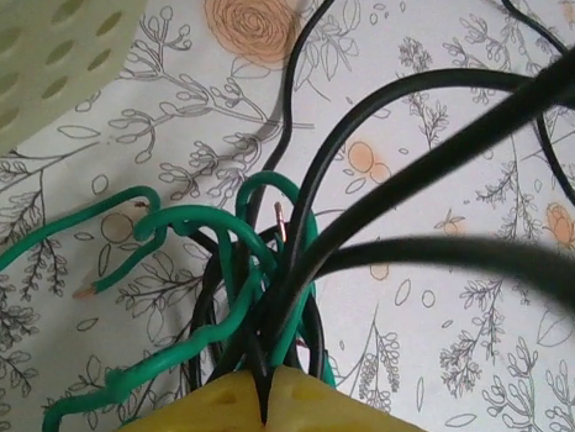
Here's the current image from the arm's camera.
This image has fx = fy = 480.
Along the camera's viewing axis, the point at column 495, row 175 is 0.214 m out.
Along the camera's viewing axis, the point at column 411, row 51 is 0.215 m out.
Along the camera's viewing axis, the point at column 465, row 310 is 0.182 m out.
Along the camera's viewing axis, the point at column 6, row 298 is 0.116 m out.
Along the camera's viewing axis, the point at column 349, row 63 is 0.196 m out.
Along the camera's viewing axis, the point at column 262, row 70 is 0.175 m out.
